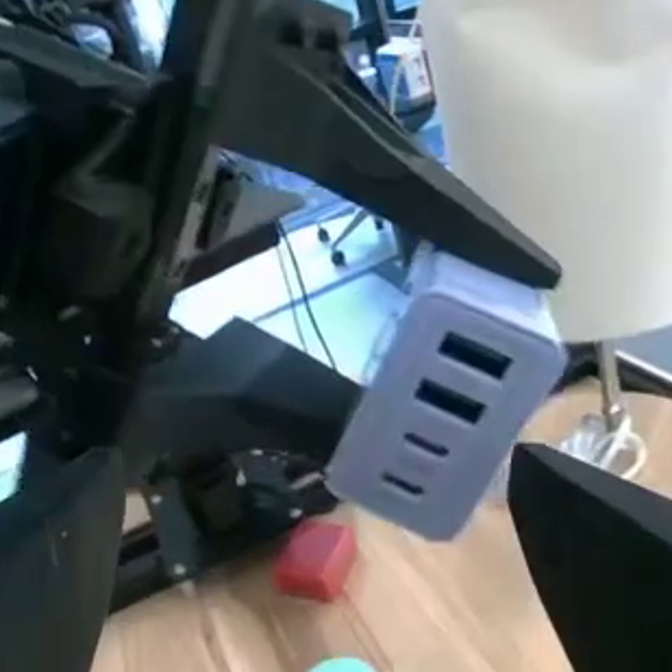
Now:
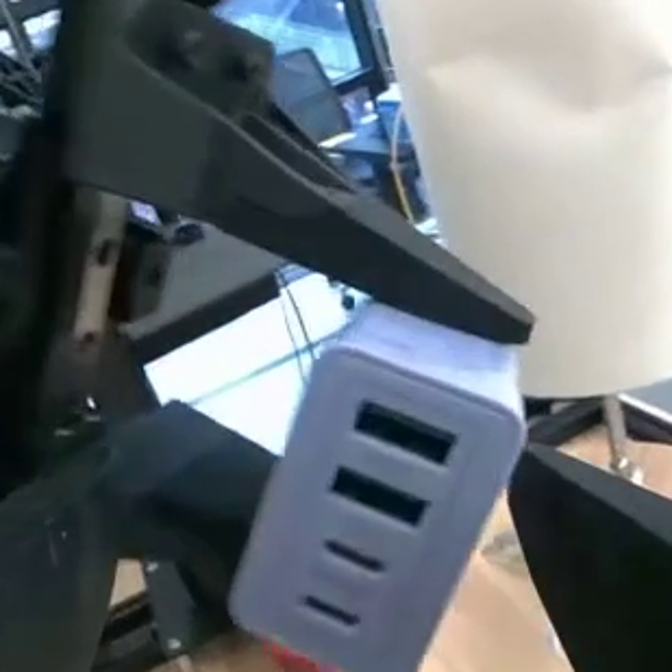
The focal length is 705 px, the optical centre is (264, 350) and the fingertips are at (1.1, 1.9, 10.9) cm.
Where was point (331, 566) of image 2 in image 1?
[407, 452]
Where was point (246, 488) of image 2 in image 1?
[320, 392]
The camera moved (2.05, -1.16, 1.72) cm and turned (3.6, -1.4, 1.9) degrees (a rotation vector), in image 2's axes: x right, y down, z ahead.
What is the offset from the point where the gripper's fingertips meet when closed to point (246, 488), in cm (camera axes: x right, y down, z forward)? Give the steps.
Match in image 1: (320, 392)
Lens distortion: small
Without the rotation = (320, 392) rotated by (-3.6, 1.4, -1.9) degrees = (340, 435)
Disparity in x = 340 − 246 = 94 px
Pixels from centre = 340 − 264 = 76 px
Depth = (focal length × move right − pixels from centre × move ahead) ÷ disparity = (705 × 2.05 − 76 × 1.72) ÷ 94 = (1445.25 − 130.72) ÷ 94 = 1314.53 ÷ 94 = 14.0 cm
Right of the camera = (x − centre x) × depth ÷ focal length = (246 − 264) × 14.0 ÷ 705 = -0.4 cm
Down from the camera = (y − centre y) × depth ÷ focal length = (488 − 350) × 14.0 ÷ 705 = 2.7 cm
From the fingertips = (right, down, depth) − fingertips = (-0.4, 2.7, 14.0) − (1.1, 1.9, 10.9) = (-1.5, 0.8, 3.1) cm
Is that point where the fingertips would close? no
